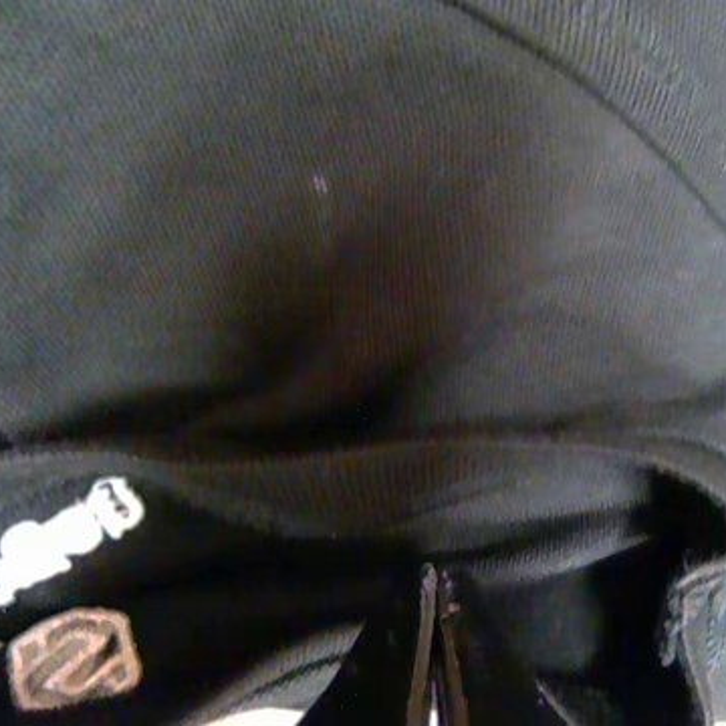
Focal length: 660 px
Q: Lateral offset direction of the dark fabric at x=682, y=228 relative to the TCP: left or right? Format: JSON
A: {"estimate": "right"}
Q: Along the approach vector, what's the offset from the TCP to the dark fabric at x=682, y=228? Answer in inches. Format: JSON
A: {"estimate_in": 1.2}
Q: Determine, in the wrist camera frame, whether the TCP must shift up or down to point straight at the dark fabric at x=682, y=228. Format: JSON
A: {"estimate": "up"}
